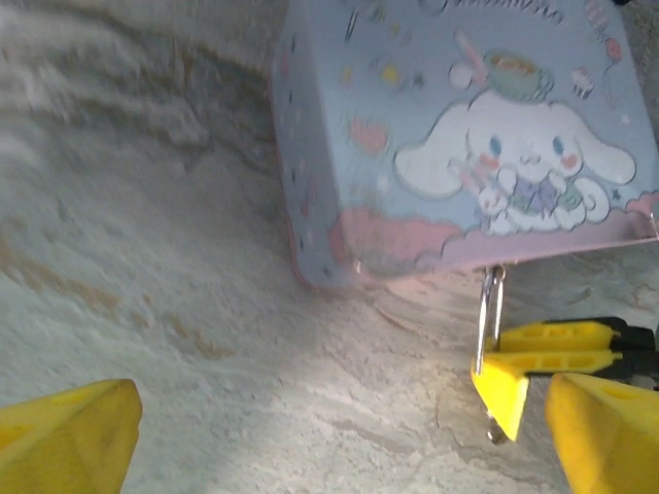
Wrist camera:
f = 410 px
Taking depth into account, the pastel tin at <462, 155> and the point at <571, 153> are 6.0 cm apart.
The pastel tin at <462, 155> sits 15.4 cm from the camera.
The point at <178, 461> and the point at <632, 350> are 20.7 cm apart.
